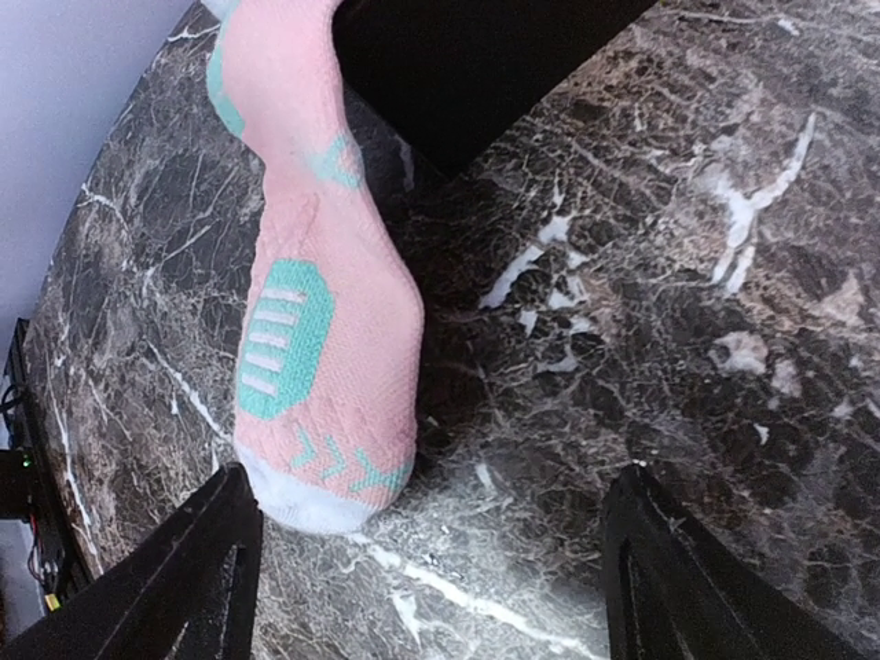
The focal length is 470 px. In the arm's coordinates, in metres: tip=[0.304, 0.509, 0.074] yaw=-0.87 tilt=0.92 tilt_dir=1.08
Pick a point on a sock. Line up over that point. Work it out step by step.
Sock: pixel (332, 337)
Where the gripper would land: (521, 474)
Offset right in the picture ~ -0.049 m
Offset up in the picture ~ 0.040 m
Picture right, in the arm's axes = (cos(yaw), sin(yaw)) = (cos(-0.87), sin(-0.87)) = (0.645, -0.764)
Picture up, in the arm's axes = (-sin(yaw), cos(yaw)) = (0.764, 0.645)
Move = offset right * picture right + offset up * picture up = -0.049 * (0.645, -0.764) + 0.040 * (0.764, 0.645) = (-0.001, 0.063) m
New position = tip + move = (0.304, 0.509) + (-0.001, 0.063) = (0.303, 0.572) m
Length of the move = sqrt((-0.001)**2 + 0.063**2) = 0.063 m
Lined up already (within 0.02 m)? 0.063 >= 0.02, so no
